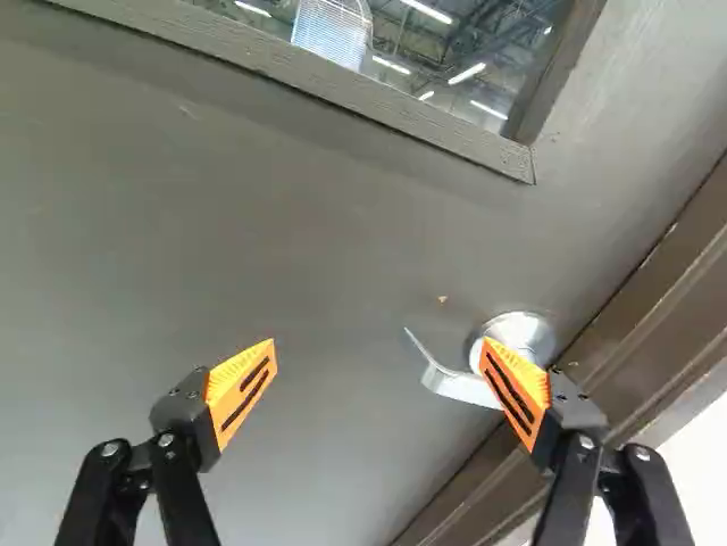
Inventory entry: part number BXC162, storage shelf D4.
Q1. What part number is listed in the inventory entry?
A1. The part number listed is BXC162.

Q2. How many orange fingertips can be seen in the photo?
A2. There are two orange fingertips.

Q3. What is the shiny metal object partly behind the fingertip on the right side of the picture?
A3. A door handle

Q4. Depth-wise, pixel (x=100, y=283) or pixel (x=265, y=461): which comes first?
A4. pixel (x=100, y=283)

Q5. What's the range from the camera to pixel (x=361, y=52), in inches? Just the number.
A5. 6.7

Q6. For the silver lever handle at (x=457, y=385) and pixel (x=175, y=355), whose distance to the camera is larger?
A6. pixel (x=175, y=355)

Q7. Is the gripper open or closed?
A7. The gripper is open.

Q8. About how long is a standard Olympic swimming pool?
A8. 50 metres

